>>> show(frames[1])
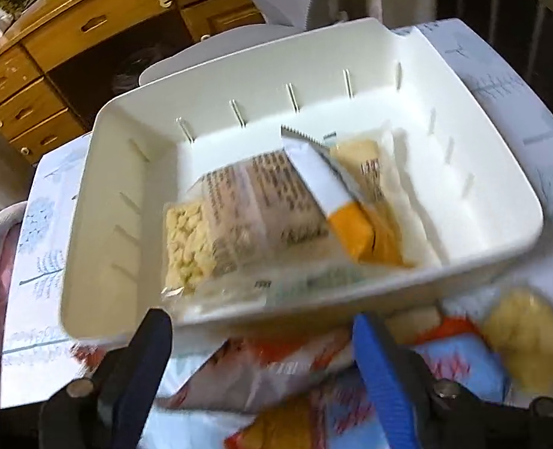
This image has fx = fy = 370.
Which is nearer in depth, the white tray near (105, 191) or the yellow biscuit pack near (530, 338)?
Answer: The yellow biscuit pack.
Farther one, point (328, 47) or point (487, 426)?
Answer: Point (328, 47).
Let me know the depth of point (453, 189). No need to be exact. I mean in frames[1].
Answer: 290 millimeters.
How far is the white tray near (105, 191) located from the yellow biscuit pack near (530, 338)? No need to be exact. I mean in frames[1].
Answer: 357 millimeters.
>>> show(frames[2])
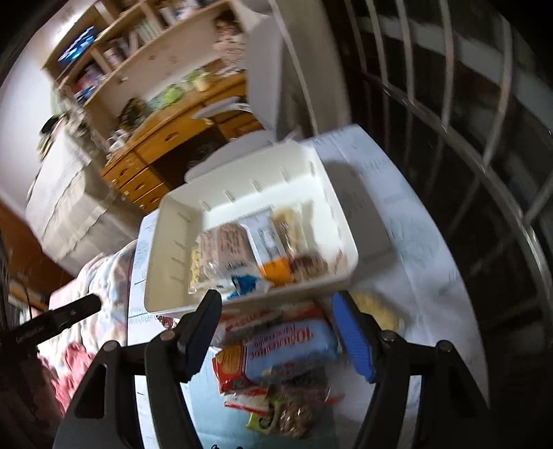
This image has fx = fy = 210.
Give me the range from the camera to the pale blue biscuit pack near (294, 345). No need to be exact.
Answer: 208 millimeters.
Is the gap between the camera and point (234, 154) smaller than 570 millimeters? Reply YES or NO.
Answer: NO.
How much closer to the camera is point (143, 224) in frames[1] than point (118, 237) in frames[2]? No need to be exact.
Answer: 973 millimeters.
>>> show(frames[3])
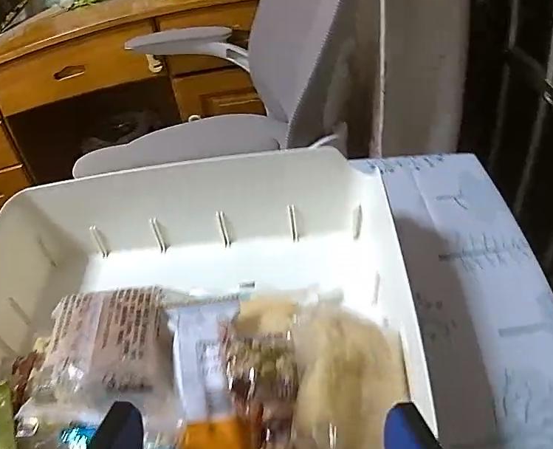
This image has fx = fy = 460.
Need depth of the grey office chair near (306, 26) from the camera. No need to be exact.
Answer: 574 millimeters.
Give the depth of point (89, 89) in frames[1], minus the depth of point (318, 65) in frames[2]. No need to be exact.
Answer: 855 millimeters.
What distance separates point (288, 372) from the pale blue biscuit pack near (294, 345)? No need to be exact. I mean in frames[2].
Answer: 38 millimeters.
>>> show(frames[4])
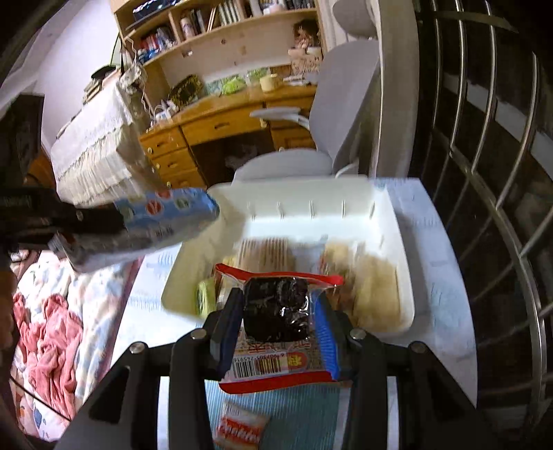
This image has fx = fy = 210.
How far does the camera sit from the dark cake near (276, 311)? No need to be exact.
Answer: 115 millimeters.
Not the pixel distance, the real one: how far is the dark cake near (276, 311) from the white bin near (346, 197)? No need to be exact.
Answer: 295 millimeters.
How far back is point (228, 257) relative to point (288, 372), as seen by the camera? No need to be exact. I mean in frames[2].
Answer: 82 millimeters.
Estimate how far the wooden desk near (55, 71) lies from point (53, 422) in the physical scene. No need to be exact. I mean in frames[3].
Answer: 1014 millimeters.
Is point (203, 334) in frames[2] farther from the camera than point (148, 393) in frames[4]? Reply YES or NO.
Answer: YES.
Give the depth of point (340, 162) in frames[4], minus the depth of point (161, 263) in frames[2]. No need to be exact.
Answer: 215 millimeters.
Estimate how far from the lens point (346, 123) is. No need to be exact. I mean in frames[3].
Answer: 639 millimeters.
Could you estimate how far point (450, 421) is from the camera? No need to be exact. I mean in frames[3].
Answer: 260 millimeters.
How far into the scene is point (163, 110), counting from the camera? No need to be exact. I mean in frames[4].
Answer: 1109 millimeters.
